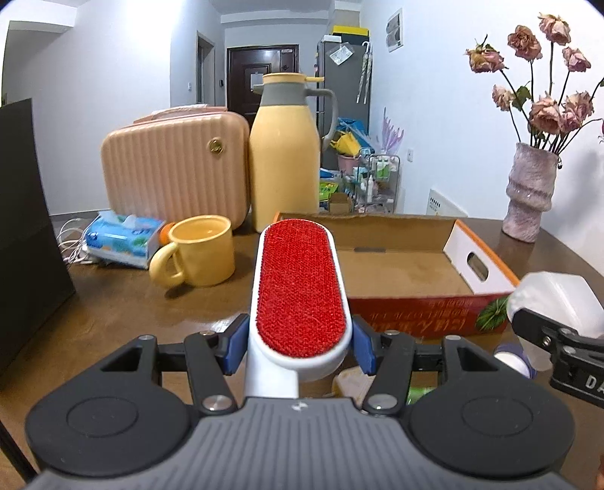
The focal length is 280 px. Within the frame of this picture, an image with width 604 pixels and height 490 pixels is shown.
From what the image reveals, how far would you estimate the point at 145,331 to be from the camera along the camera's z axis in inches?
12.08

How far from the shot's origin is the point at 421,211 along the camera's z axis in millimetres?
1659

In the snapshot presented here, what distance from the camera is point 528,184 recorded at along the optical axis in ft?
1.599

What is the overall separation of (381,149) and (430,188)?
3.015 ft

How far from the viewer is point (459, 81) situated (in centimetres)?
104.9

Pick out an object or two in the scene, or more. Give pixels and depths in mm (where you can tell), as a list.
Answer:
- yellow thermos jug (285, 158): 482 mm
- dark panel (26, 226)
- yellow mug (204, 254): 373 mm
- white lint brush (300, 287): 149 mm
- tissue pack (121, 239): 401 mm
- brown table (113, 309): 337 mm

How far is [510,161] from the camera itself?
0.816m

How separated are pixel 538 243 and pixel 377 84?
2414 millimetres

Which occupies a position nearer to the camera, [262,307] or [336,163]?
[262,307]

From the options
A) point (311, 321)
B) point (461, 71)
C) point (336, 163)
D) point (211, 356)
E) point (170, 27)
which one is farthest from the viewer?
point (336, 163)

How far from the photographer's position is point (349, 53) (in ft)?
7.843

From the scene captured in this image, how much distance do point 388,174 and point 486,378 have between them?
202.7cm

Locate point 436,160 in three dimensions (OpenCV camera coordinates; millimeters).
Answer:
(771, -522, 1424)

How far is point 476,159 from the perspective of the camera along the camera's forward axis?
104.1 cm

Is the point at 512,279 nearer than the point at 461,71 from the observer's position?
Yes

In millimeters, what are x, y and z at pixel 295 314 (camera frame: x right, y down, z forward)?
(-3, 30, 133)

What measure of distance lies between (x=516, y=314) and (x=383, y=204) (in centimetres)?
212.0

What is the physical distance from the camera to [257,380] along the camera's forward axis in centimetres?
10.7
